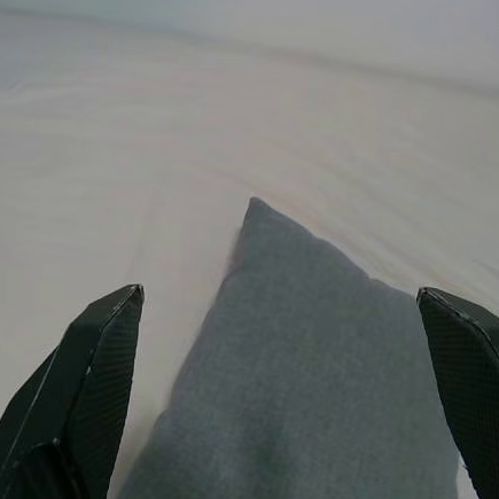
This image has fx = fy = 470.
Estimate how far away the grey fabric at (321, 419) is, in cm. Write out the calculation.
Physical span ≈ 19.9 cm
Edges: (187, 359), (455, 479)
Span in pixels = √((455 − 187)² + (479 − 359)²) = 294 px
Depth = focal length × physical span / span in pixels = 470 × 19.9 / 294 = 31.8 cm
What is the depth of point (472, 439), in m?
0.086
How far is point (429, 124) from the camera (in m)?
0.788
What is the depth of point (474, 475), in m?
0.085
